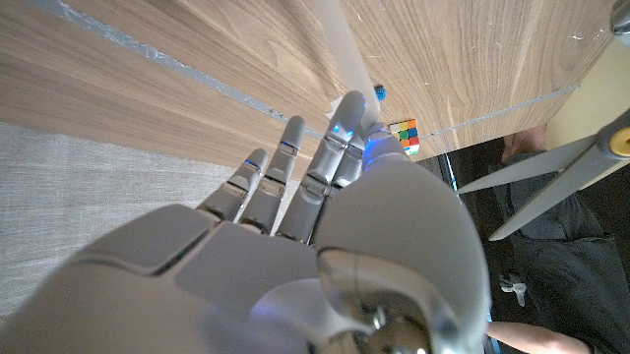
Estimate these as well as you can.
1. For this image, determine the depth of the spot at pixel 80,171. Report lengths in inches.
14.3 inches
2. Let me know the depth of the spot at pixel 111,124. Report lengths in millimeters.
347 millimeters
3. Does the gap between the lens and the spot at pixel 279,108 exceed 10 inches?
yes
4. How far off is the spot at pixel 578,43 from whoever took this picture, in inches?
12.5 inches
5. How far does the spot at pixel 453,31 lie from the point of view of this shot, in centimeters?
26.7 centimeters
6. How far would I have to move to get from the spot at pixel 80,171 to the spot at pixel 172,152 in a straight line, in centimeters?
14.0 centimeters
